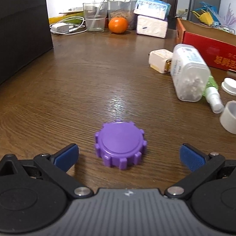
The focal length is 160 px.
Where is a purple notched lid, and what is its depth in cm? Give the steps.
Location: (120, 145)
Endpoints: (94, 144), (146, 146)
Size in the image = sqrt((146 - 94)^2 + (146 - 144)^2) = 52 px
Actual size: about 5.1 cm
Depth = focal length * actual size / size in the image = 160 * 5.1 / 52 = 15.7 cm
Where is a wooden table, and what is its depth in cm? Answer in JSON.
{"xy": [49, 95], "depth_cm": 22.7}
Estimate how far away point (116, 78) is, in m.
0.271
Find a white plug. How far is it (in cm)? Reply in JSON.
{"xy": [60, 28], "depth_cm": 46.8}
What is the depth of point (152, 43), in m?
0.431
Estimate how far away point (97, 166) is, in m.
0.148
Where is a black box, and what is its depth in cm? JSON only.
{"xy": [2, 27], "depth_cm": 20.8}
